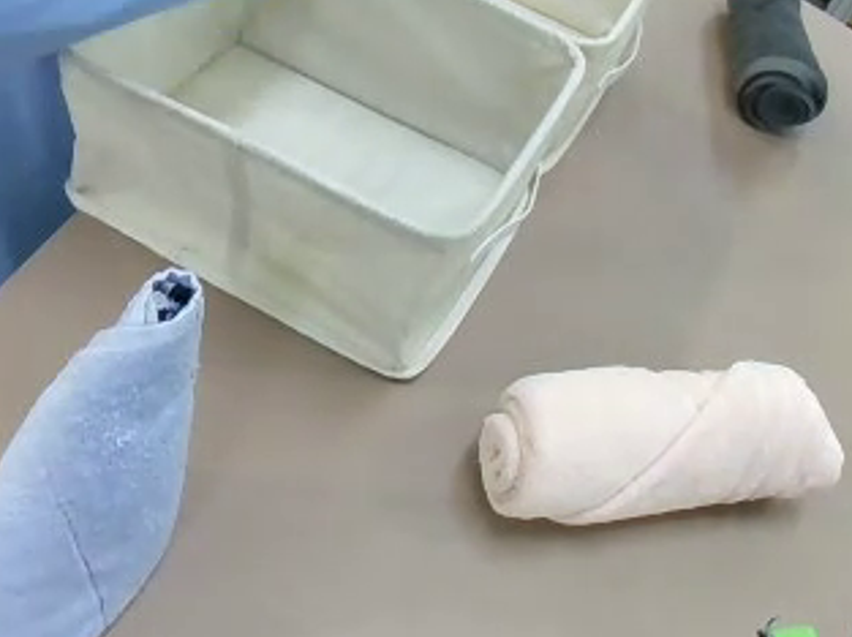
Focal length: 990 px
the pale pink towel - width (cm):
8
